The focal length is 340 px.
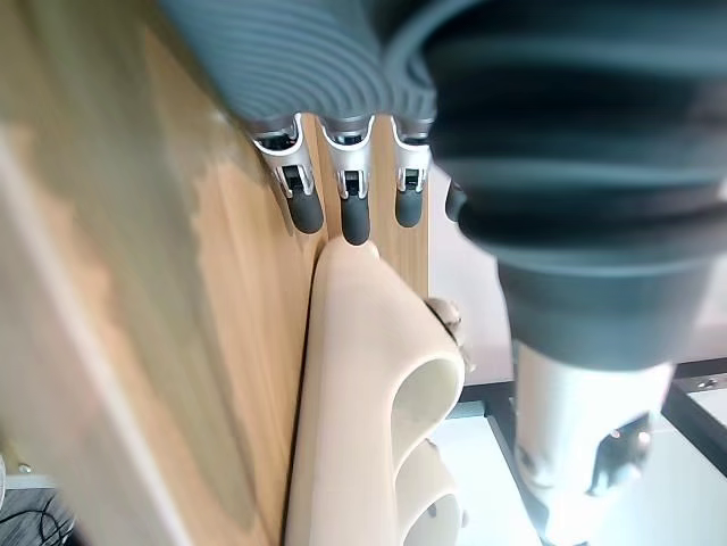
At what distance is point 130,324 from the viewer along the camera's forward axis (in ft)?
0.166

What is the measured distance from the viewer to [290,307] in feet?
0.408

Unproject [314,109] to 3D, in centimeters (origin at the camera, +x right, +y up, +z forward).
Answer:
(-1.4, 4.1, 8.1)

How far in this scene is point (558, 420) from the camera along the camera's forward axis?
0.069 metres

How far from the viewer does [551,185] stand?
52 mm

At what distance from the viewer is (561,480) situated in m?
0.079

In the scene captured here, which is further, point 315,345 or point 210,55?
point 315,345

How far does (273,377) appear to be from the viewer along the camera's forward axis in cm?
10.1

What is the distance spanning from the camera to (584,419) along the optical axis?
66 mm

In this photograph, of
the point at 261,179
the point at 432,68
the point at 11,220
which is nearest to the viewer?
the point at 11,220

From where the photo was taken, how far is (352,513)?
92 millimetres

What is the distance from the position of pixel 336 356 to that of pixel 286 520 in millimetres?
53

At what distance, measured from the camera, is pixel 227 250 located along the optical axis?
8.0cm

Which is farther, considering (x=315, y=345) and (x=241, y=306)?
(x=315, y=345)

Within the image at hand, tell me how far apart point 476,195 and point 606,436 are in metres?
0.057

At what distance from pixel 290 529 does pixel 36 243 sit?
0.304 feet

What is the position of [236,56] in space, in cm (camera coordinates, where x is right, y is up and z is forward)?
(-2.5, 4.2, 6.4)

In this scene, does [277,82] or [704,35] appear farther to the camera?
[277,82]

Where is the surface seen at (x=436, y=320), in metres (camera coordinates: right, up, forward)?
(0.028, -0.017, 0.151)

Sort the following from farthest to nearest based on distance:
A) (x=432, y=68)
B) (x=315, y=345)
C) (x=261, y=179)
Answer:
(x=315, y=345) → (x=261, y=179) → (x=432, y=68)

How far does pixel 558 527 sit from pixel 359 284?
0.359 ft

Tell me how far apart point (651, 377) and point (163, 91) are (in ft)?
0.333
